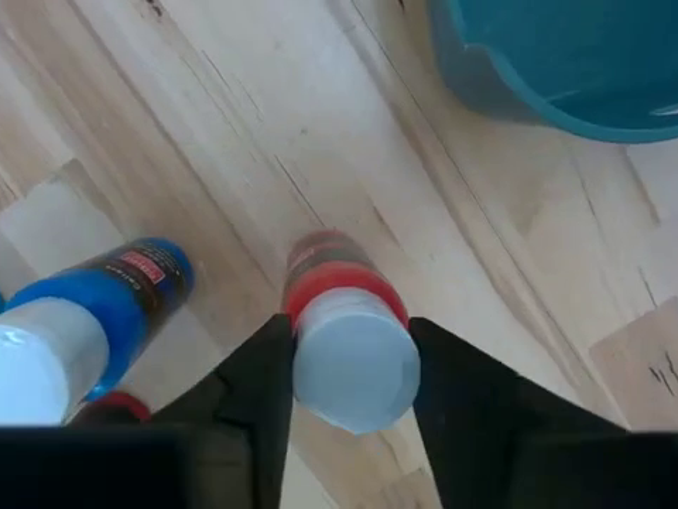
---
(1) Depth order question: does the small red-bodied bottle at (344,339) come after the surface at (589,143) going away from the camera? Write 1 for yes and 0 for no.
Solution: 0
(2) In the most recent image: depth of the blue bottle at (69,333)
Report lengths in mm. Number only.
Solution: 96
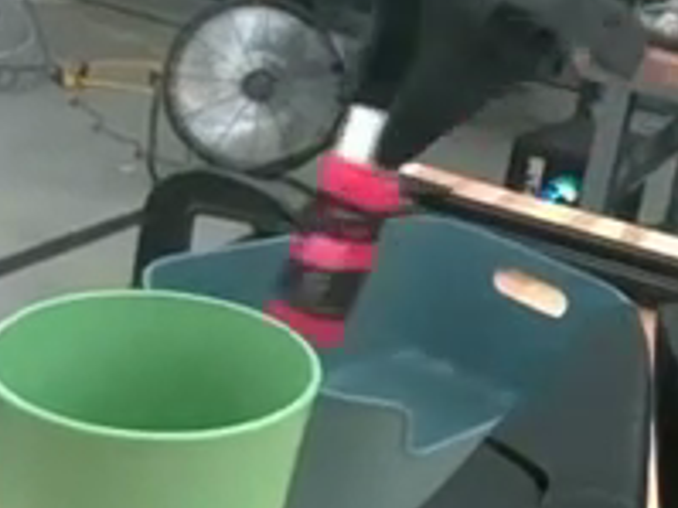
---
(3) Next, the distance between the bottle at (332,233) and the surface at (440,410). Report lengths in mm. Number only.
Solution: 148
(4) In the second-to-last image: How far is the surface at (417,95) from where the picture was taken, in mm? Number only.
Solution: 181
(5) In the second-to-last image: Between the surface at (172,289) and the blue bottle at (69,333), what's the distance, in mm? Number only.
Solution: 58
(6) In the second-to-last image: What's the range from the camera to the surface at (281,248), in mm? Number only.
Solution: 187
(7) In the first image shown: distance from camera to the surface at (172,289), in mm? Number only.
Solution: 154
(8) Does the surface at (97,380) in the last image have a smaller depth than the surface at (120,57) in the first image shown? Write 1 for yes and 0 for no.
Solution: 0
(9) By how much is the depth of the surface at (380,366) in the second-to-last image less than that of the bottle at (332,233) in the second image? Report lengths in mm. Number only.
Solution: 369
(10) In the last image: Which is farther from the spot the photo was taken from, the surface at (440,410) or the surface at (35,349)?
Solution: surface at (440,410)
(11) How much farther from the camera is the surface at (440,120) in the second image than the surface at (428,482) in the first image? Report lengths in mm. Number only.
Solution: 242
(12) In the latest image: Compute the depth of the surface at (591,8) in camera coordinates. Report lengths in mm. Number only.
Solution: 397
